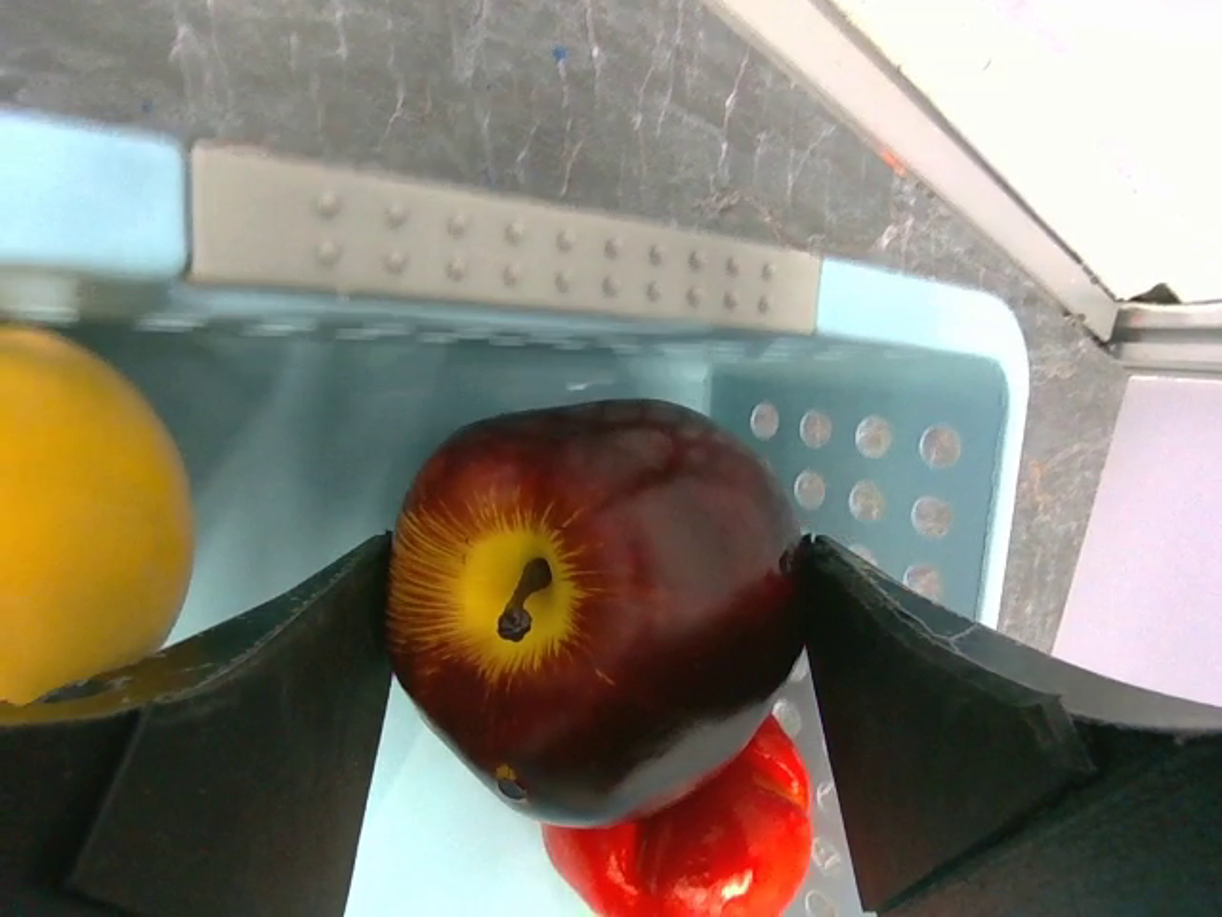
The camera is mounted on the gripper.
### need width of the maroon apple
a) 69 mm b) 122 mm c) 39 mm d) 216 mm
a) 69 mm

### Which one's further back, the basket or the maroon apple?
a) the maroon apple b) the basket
a) the maroon apple

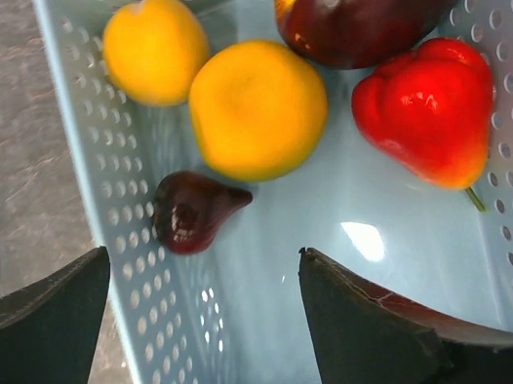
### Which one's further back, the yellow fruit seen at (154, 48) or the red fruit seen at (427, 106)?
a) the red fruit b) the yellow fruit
b) the yellow fruit

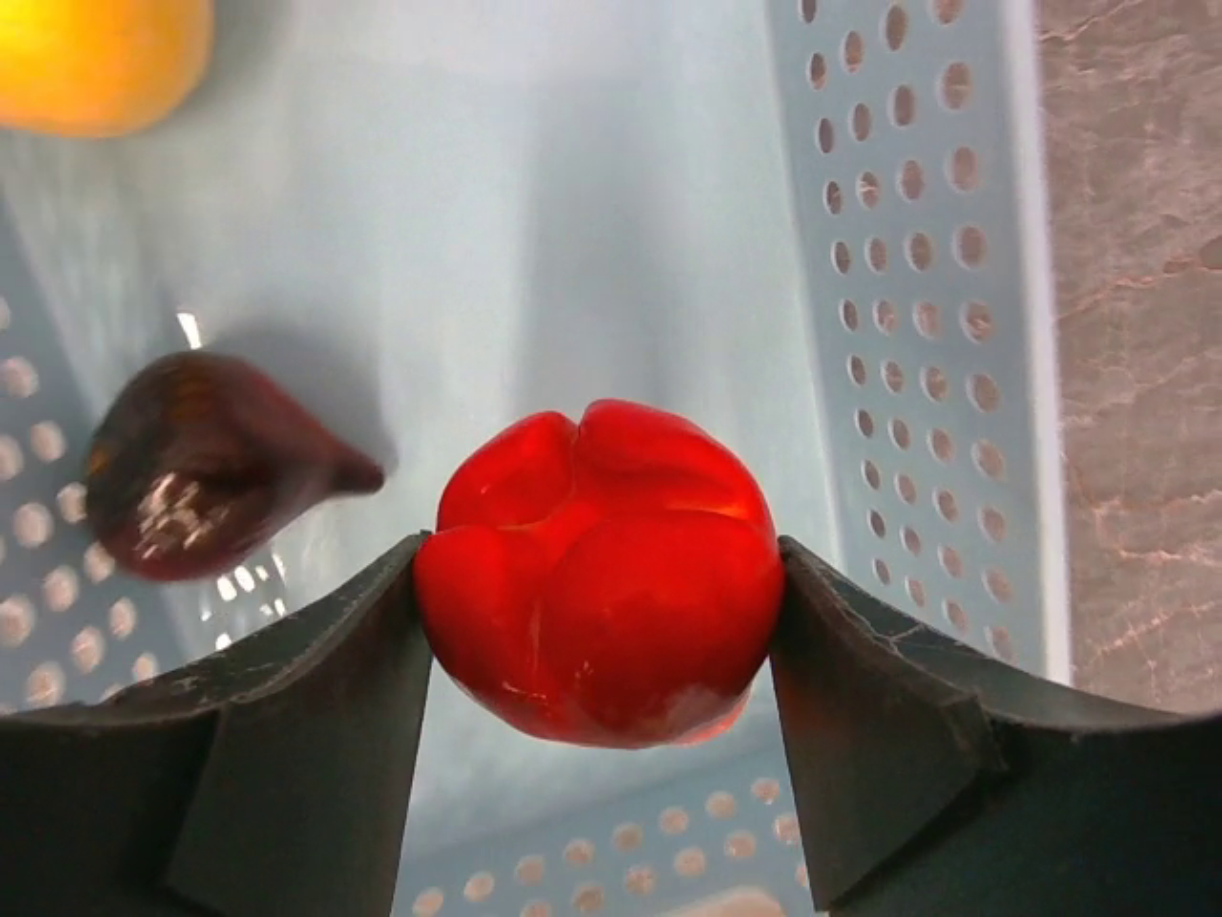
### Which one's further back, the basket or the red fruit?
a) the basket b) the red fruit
a) the basket

